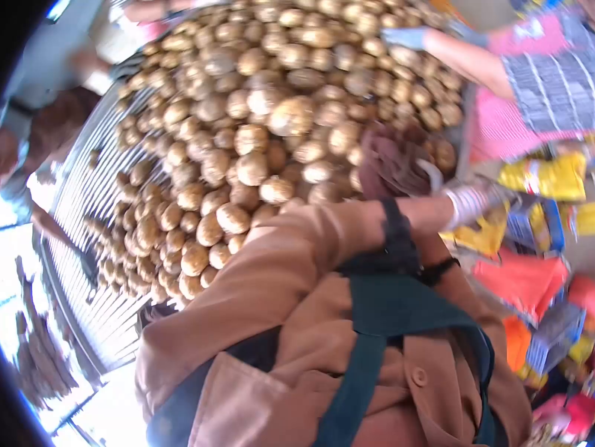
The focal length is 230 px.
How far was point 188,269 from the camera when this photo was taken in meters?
0.45

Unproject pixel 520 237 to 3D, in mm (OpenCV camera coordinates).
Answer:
(1485, 99, 984)

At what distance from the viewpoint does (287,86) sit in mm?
436

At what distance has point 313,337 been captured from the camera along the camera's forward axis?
0.15 m

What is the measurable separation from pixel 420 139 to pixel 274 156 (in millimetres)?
312

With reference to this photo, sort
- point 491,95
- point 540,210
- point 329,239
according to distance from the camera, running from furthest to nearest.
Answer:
point 540,210
point 491,95
point 329,239

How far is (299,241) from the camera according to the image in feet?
0.85

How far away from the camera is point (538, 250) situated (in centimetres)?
81.8

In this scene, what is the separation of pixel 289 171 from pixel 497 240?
0.67 metres

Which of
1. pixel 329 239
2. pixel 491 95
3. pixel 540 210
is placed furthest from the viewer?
pixel 540 210

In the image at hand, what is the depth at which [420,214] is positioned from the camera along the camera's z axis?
0.908 feet

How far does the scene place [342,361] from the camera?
0.448ft

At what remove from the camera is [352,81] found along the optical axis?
42.6 centimetres

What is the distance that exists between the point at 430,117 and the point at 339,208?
38.7cm

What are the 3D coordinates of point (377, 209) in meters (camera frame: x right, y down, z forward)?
(0.102, -0.018, 0.283)

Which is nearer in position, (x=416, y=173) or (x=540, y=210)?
(x=416, y=173)

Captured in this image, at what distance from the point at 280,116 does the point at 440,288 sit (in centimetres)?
41.2

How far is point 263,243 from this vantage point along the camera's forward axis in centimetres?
26.4

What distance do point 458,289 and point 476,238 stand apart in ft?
3.39

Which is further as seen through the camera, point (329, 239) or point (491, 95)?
point (491, 95)

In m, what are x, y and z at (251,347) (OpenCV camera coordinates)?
(-0.038, 0.096, 0.157)

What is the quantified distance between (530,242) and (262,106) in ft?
5.40
